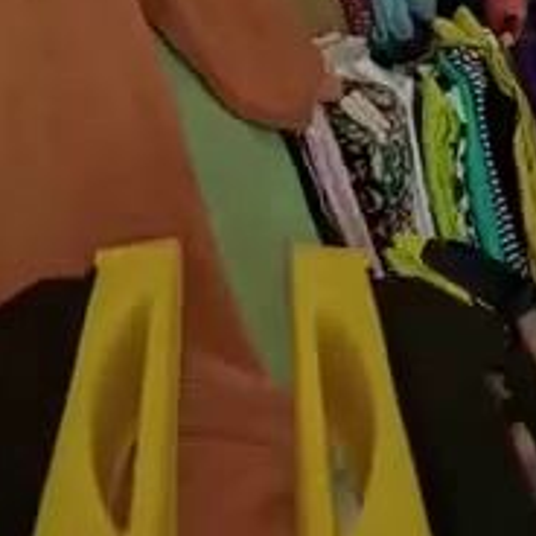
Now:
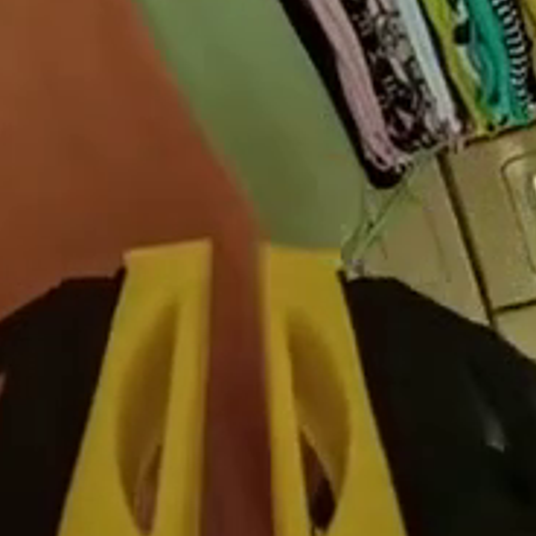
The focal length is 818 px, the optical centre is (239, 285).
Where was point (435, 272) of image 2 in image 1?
hidden
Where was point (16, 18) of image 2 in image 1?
[114, 210]
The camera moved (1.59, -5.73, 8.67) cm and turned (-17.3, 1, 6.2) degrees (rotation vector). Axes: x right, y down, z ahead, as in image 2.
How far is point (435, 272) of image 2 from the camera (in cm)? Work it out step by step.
In image 1: hidden, so can't triangulate
Estimated depth ≈ 185.7 cm
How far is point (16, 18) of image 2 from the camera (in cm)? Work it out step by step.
In image 1: (114, 210)
Lens distortion: too large to triangulate
Estimated depth ≈ 45.0 cm
